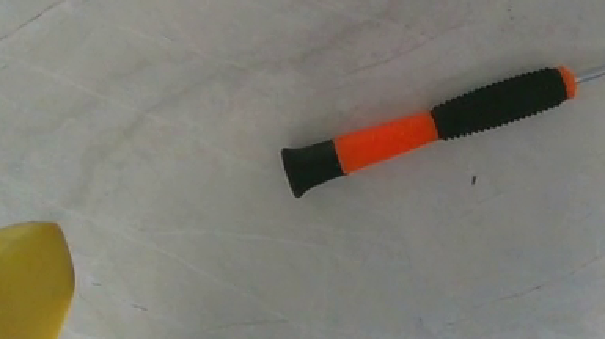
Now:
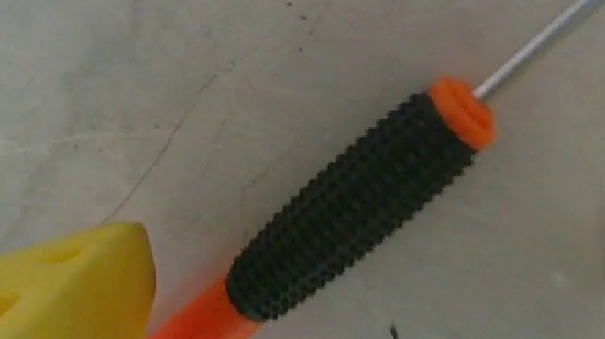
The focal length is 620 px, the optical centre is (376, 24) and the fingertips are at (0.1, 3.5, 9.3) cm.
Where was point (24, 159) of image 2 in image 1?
[347, 19]
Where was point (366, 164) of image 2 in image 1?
[519, 85]
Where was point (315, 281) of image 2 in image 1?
[469, 129]
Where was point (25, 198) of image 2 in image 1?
[336, 38]
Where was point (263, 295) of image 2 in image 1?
[445, 125]
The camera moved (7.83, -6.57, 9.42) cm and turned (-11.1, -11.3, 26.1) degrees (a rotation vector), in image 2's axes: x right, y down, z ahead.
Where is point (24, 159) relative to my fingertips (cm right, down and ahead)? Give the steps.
In image 1: (347, 19)
Lens distortion: small
Without the rotation = (347, 19) rotated by (11.1, 11.3, -26.1) degrees = (440, -114)
Parallax in x = 440 - 24 = 416 px
Pixels from centre = 440 - 376 = 64 px
Depth = (focal length * move right - pixels from centre * move ahead) / parallax = (620 * 7.83 - 64 * 9.42) / 416 = (4854.6 - 602.88) / 416 = 4251.72 / 416 = 10.2 cm
Right of the camera = (x - centre x) * depth / focal length = (24 - 376) * 10.2 / 620 = -5.8 cm
Down from the camera = (y - centre y) * depth / focal length = (159 - 24) * 10.2 / 620 = 2.2 cm
From the fingertips = (right, down, depth) - fingertips = (-5.8, 2.2, 10.2) - (0.1, 3.5, 9.3) = (-5.9, -1.3, 0.9) cm
Between the fingers? no
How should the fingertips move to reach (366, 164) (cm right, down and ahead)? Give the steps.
In image 1: (519, 85)
Lens distortion: small
Without the rotation = (519, 85) rotated by (11.1, 11.3, -26.1) degrees = (640, -136)
Parallax in y = -136 - 164 = -300 px
Pixels from centre = -136 - 24 = -160 px
Depth = (focal length * move down - pixels from centre * move ahead) / parallax = (620 * (-6.57) - (-160) * 9.42) / (-300) = (-4073.4 - (-1507.2)) / (-300) = -2566.2 / (-300) = 8.6 cm
Right of the camera = (x - centre x) * depth / focal length = (366 - 376) * 8.6 / 620 = -0.1 cm
Down from the camera = (y - centre y) * depth / focal length = (164 - 24) * 8.6 / 620 = 1.9 cm
From the fingertips = (right, down, depth) - fingertips = (-0.1, 1.9, 8.6) - (0.1, 3.5, 9.3) = (-0.2, -1.6, -0.7) cm
Between the fingers? maybe
